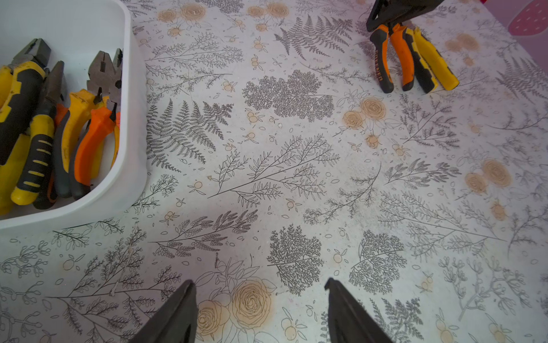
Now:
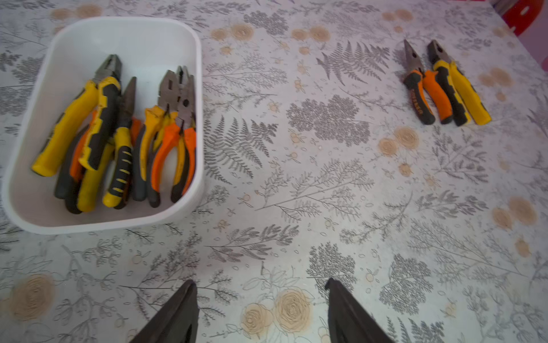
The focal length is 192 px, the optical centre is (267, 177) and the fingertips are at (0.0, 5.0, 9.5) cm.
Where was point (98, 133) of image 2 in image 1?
[4, 121]
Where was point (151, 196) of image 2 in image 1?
[75, 190]
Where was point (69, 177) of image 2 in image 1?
out of view
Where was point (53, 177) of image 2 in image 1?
out of view
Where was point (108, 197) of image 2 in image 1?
[19, 193]
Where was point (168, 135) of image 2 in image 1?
[95, 119]
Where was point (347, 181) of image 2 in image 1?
[311, 158]
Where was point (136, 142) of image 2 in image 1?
[58, 130]
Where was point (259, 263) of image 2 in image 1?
[213, 255]
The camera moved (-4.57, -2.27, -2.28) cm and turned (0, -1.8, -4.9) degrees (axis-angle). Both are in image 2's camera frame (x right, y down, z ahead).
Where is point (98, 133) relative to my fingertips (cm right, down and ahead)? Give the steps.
Same point in image 1: (4, 121)
Lens distortion: small
Without the rotation = (4, 121) rotated by (0, 1.8, 4.9) degrees = (26, 102)
Disparity in x = 26 - 98 = -72 px
Pixels from centre = 26 - 267 = -241 px
Depth = (focal length * move right - pixels from centre * move ahead) / disparity = (192 * (-4.57) - (-241) * (-2.28)) / (-72) = (-877.44 - 549.48) / (-72) = -1426.92 / (-72) = 19.8 cm
Right of the camera ≈ -17.5 cm
Down from the camera ≈ -4.4 cm
From the fingertips = (right, down, depth) - fingertips = (-17.5, -4.4, 19.8) - (0.0, 5.0, 9.5) = (-17.5, -9.4, 10.3) cm
Between the fingers? no
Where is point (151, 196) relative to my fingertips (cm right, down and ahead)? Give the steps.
Same point in image 1: (75, 190)
Lens distortion: small
Without the rotation = (75, 190) rotated by (0, 1.8, 4.9) degrees = (86, 174)
Disparity in x = 86 - 151 = -65 px
Pixels from centre = 86 - 267 = -181 px
Depth = (focal length * move right - pixels from centre * move ahead) / disparity = (192 * (-4.57) - (-181) * (-2.28)) / (-65) = (-877.44 - 412.68) / (-65) = -1290.12 / (-65) = 19.8 cm
Right of the camera ≈ -11.9 cm
Down from the camera ≈ 1.8 cm
From the fingertips = (right, down, depth) - fingertips = (-11.9, 1.8, 19.8) - (0.0, 5.0, 9.5) = (-11.9, -3.2, 10.3) cm
Between the fingers? no
